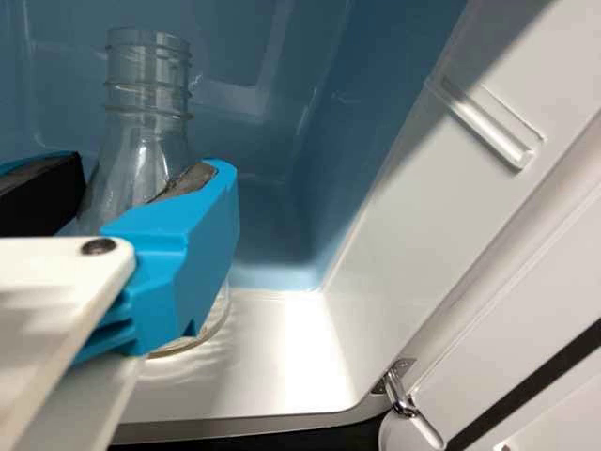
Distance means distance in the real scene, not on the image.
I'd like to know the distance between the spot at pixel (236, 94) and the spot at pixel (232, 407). 213 mm
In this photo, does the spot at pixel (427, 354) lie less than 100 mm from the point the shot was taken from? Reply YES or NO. NO
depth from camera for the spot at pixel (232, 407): 212 mm
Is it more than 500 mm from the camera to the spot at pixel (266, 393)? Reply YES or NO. NO
